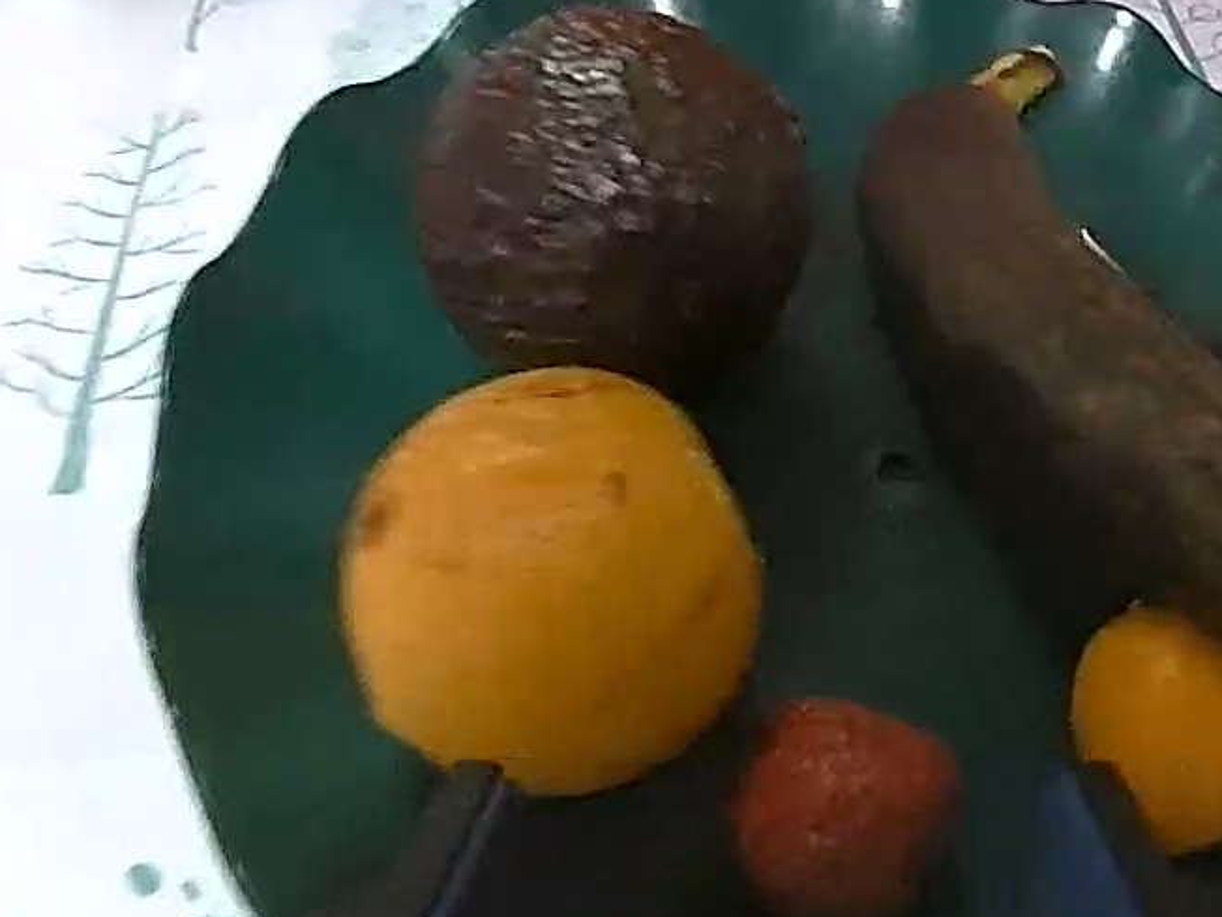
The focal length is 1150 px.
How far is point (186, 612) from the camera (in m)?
0.144
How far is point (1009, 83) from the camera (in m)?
0.224
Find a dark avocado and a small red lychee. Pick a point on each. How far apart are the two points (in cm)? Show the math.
Dark avocado: at (613, 188), depth ~ 15.0 cm
Small red lychee: at (844, 816), depth ~ 13.8 cm
Gap across the image ~ 8.6 cm
Depth gap = 15.0 - 13.8 = 1.2 cm
Distance = sqrt(gap across the image**2 + depth gap**2) = sqrt(8.6**2 + 1.2**2) = 8.7 cm
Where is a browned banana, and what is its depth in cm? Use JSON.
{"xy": [1134, 404], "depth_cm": 15.0}
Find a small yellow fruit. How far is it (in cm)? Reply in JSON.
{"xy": [1176, 726], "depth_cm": 14.9}
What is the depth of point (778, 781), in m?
0.141
